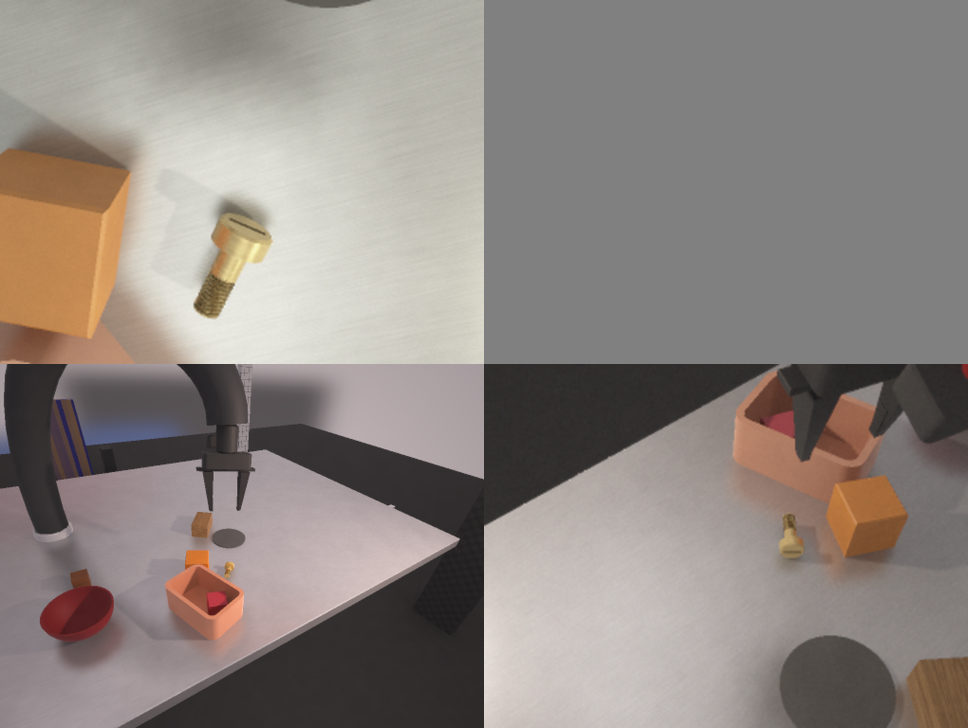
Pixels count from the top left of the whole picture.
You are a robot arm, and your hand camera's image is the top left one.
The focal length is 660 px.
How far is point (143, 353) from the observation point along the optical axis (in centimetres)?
28.7

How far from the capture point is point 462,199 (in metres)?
0.267

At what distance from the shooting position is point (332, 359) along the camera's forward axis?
0.943ft

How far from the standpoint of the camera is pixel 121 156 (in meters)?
0.262

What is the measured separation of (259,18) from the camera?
0.811 ft

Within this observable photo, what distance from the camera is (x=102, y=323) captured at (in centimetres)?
28.3

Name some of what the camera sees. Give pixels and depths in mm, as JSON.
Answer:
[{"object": "block", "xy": [40, 241], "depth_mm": 218}, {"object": "bolt", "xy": [235, 250], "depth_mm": 249}]

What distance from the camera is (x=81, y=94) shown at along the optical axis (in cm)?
25.5

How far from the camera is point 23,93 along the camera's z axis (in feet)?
0.835
